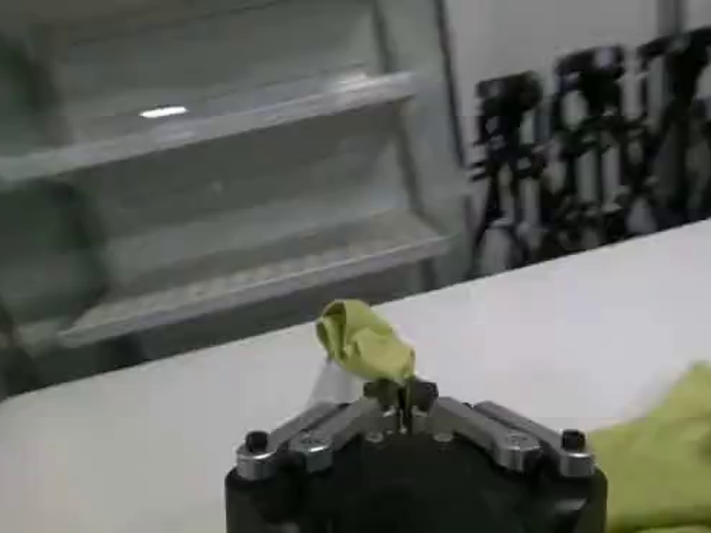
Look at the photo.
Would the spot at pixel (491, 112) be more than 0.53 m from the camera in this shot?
yep

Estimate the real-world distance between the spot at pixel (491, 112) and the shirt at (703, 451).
about 1.08 m

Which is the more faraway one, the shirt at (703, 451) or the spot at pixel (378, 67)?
the spot at pixel (378, 67)

